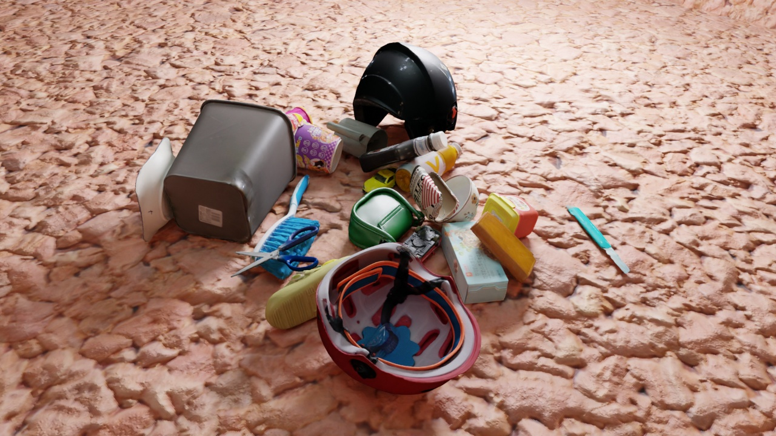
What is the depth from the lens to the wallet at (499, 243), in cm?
101.1
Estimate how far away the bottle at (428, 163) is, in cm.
124.4
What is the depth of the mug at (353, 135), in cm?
128.5
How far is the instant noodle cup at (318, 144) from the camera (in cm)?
124.4
